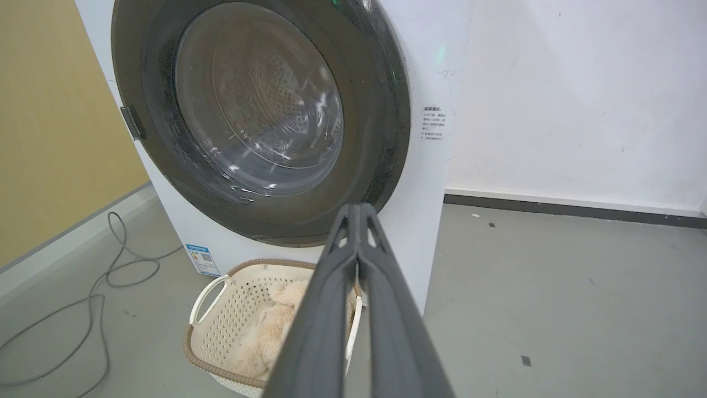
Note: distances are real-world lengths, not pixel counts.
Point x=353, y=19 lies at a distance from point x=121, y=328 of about 86.2cm.
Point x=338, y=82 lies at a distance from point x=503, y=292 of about 65.7cm.
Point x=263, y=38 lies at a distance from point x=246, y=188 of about 26.5cm.
